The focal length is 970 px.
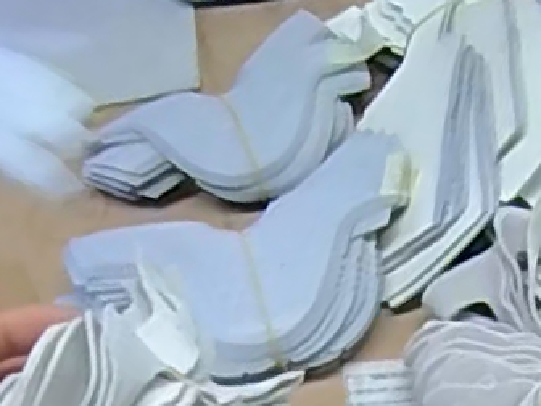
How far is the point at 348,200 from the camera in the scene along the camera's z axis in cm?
47.9

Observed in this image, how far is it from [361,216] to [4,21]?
0.324 metres

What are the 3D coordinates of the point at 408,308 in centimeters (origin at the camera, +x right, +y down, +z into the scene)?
(6.8, 5.2, 48.0)

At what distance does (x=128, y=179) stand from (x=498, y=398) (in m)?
0.235

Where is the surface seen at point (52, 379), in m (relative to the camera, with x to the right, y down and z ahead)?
(-0.056, 0.045, 0.250)

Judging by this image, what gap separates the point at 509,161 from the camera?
46.2cm

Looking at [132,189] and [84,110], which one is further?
[84,110]

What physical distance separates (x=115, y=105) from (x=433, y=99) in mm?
202

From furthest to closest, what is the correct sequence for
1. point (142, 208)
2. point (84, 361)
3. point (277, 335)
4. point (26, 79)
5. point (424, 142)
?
point (26, 79) → point (142, 208) → point (424, 142) → point (277, 335) → point (84, 361)

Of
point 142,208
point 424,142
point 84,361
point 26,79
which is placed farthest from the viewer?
point 26,79

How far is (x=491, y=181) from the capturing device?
0.462 metres

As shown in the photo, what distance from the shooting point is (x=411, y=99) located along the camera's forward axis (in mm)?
527

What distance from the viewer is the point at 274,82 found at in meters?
0.554

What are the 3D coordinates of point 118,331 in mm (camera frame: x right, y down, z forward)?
(-41, 34, 260)

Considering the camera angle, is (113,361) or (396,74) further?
(396,74)

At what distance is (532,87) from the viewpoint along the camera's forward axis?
47.2cm

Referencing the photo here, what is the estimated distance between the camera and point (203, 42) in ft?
2.089

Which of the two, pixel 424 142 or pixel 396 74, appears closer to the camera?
pixel 424 142

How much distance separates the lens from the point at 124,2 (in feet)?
2.185

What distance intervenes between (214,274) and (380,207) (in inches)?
3.50

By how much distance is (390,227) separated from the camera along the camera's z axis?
492 millimetres

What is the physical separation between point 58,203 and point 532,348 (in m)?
0.281

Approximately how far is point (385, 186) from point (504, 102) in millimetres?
71
